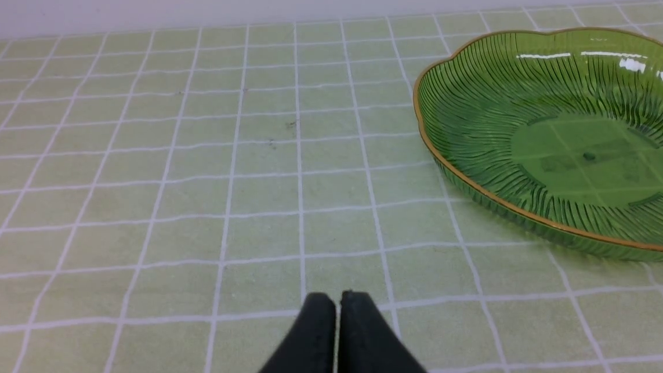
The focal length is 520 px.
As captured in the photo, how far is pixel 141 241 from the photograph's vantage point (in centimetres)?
33.3

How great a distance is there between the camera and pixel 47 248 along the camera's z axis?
0.330 meters

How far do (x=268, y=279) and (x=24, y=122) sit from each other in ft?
0.914

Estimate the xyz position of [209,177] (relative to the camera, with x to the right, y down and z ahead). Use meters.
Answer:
(-0.089, -0.007, 0.380)

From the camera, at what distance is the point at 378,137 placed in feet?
1.353

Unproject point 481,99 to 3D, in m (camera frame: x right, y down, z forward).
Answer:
(0.122, -0.071, 0.430)

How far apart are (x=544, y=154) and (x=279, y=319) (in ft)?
0.759

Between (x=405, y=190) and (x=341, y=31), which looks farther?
(x=341, y=31)

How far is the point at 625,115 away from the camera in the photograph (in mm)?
419

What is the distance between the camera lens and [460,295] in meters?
0.295

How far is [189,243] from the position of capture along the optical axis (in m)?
0.331

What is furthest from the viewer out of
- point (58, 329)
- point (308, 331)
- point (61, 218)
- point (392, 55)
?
point (392, 55)

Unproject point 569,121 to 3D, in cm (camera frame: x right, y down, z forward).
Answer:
(18.7, -5.1, 41.7)

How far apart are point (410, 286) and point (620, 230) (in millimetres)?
139

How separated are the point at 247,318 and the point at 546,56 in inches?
12.87

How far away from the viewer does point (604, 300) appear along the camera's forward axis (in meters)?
0.291

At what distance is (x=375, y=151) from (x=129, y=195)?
18.1 cm

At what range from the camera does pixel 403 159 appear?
0.390 meters

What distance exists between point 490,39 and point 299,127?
0.562ft

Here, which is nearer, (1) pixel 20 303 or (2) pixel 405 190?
(1) pixel 20 303

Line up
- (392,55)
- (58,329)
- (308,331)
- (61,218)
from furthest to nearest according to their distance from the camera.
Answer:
(392,55) > (61,218) > (58,329) > (308,331)

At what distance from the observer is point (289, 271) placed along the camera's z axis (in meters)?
0.311

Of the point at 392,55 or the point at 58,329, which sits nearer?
the point at 58,329
